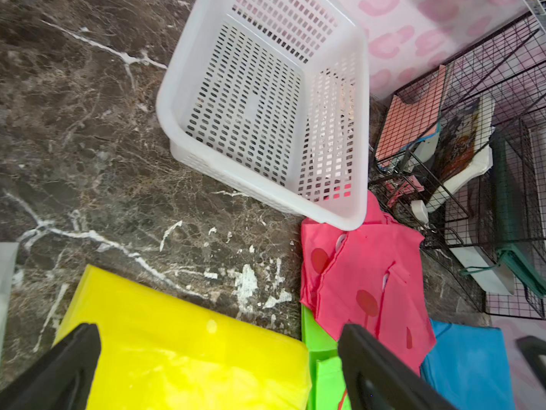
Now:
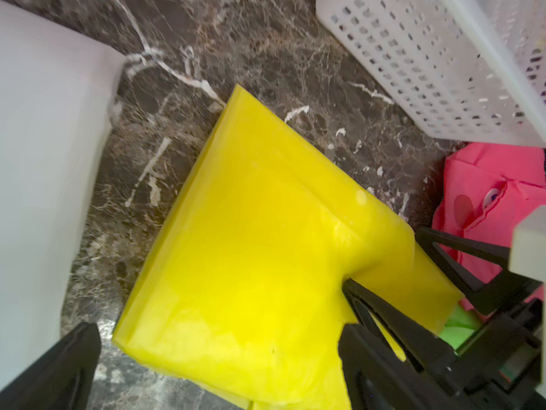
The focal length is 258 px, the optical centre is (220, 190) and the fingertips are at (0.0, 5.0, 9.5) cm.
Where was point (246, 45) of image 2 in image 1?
[122, 193]
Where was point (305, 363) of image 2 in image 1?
out of view
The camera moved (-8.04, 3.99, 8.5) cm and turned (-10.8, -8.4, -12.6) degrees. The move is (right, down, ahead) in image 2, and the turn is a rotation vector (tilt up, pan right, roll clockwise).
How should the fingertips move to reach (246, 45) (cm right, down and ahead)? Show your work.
Match in image 1: (122, 193)
Lens distortion: small, but non-square pixels can throw off triangulation
Depth by eye ~ 21.0 cm
Right of the camera ~ 2.2 cm
Down from the camera ~ -11.1 cm
Offset = (right, down, depth) - fingertips = (2.2, -11.1, 21.0) - (0.0, 5.0, 9.5) = (2.2, -16.1, 11.5) cm
Between the fingers? no
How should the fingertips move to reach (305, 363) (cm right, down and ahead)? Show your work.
Match in image 1: out of view, so can't triangulate
Depth by eye ~ 19.5 cm
Right of the camera ~ 6.5 cm
Down from the camera ~ 12.3 cm
Offset = (right, down, depth) - fingertips = (6.5, 12.3, 19.5) - (0.0, 5.0, 9.5) = (6.5, 7.3, 10.0) cm
Between the fingers? no
